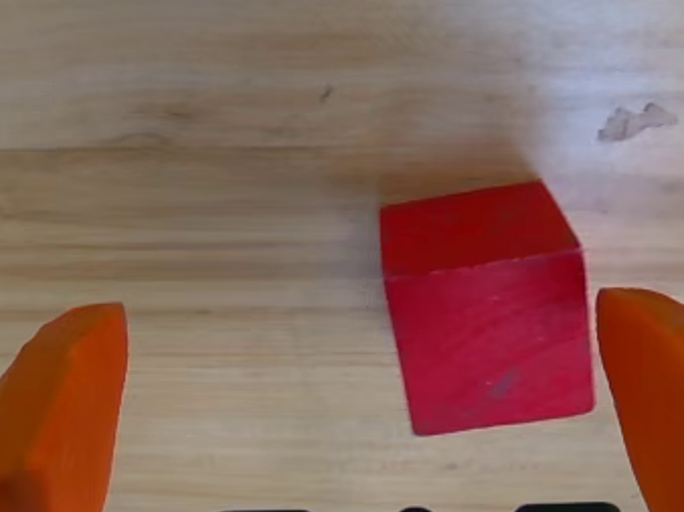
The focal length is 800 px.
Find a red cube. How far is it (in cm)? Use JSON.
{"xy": [484, 266], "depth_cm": 15.6}
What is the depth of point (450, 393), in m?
0.169
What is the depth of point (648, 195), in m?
0.190
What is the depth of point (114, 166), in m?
0.194
